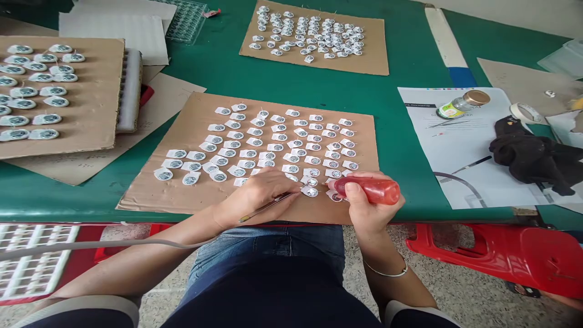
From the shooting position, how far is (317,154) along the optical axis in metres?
0.281

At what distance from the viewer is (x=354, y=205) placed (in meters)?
0.169

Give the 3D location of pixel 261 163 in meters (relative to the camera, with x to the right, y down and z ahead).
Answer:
(-0.066, 0.003, 0.259)

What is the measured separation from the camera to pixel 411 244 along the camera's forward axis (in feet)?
3.243

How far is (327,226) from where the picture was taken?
0.401 meters

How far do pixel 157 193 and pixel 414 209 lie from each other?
45.0cm

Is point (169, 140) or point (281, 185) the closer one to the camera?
point (281, 185)

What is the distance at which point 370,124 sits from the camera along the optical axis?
330mm

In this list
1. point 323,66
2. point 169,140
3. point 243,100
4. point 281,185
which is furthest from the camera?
point 323,66

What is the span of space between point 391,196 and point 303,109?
0.283 m

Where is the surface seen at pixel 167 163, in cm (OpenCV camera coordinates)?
(-22.1, 0.4, 24.1)

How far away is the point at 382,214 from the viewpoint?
0.563ft

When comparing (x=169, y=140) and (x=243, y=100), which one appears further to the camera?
(x=243, y=100)

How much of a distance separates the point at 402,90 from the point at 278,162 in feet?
1.402

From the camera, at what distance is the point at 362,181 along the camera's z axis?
0.171 metres

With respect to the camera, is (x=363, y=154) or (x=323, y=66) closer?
(x=363, y=154)

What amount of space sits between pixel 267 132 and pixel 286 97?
145 millimetres

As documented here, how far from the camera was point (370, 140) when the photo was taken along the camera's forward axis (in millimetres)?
312

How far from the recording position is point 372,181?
16.6 centimetres

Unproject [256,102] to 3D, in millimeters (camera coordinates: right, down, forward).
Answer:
(-92, -176, 316)

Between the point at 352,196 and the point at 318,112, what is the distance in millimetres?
262

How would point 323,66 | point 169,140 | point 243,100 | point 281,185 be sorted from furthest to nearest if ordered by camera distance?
point 323,66, point 243,100, point 169,140, point 281,185

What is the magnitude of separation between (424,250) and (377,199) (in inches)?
49.12
